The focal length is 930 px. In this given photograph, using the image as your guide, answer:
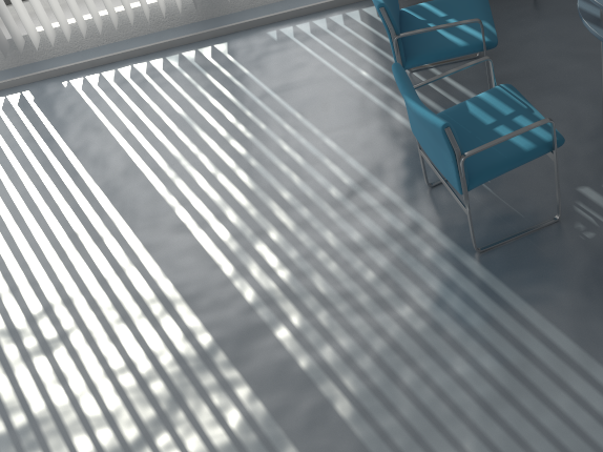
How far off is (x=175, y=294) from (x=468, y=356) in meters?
1.37

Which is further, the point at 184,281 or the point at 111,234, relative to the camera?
the point at 111,234

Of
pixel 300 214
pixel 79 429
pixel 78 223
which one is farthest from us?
pixel 78 223

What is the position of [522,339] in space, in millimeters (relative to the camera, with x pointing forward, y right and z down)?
(3505, 844, 431)

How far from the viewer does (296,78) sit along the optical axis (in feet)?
16.9

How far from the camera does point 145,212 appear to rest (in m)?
4.63

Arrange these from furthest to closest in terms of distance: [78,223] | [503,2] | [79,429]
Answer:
[503,2] → [78,223] → [79,429]

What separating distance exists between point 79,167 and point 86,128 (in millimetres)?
344

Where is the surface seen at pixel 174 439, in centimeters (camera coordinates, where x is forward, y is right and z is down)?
(358, -49, 82)

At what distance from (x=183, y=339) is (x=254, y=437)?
0.65m

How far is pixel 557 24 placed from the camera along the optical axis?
4.92 m

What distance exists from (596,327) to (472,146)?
877mm

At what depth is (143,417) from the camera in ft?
12.1

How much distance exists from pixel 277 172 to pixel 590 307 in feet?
5.66

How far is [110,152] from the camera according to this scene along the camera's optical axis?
5.07m

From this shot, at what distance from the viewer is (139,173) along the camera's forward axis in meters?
4.87

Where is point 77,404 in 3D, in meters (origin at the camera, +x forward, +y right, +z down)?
(3.84, -0.92, 0.73)

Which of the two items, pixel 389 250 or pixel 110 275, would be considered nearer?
pixel 389 250

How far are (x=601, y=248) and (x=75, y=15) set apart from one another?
3446 millimetres

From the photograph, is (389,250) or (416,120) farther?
(389,250)

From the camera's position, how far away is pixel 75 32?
586 cm

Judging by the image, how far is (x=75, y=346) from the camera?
408 centimetres

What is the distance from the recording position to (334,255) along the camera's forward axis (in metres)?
4.08
